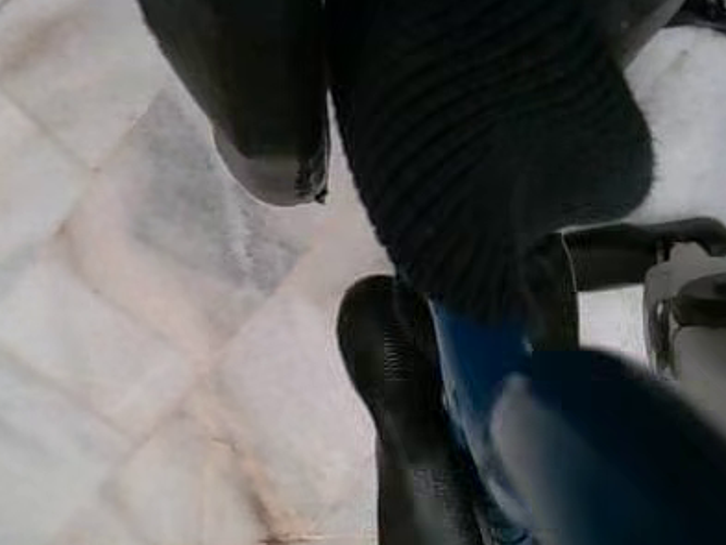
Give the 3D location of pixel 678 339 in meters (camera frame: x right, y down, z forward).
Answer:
(0.193, 0.041, 0.457)

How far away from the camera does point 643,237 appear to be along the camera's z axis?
0.77m

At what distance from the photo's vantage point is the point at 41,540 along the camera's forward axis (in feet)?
3.24

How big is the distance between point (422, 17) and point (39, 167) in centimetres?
89.5

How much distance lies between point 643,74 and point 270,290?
463 millimetres

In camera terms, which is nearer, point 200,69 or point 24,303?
point 200,69

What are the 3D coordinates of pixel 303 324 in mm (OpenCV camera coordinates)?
(-70, 62, 868)

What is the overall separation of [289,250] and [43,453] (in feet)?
1.46

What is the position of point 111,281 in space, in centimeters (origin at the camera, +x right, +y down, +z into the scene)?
(-30.6, 1.2, 88.1)

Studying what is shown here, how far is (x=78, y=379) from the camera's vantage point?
919 mm

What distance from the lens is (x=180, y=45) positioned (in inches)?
2.51

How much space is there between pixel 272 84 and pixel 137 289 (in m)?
0.86

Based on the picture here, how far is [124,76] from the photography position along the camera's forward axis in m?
0.82

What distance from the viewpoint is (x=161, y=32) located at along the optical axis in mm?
65

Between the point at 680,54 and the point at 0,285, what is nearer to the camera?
the point at 680,54

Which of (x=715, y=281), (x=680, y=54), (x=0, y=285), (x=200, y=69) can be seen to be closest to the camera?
(x=200, y=69)

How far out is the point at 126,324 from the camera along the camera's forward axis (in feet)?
2.93

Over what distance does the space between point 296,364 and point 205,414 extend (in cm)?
13.8

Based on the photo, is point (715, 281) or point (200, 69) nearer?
point (200, 69)

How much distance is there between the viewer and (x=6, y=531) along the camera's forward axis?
3.246 ft

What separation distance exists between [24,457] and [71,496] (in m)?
0.08

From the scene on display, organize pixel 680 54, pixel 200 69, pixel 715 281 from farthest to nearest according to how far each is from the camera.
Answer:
pixel 680 54 > pixel 715 281 > pixel 200 69

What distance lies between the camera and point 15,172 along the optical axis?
861mm
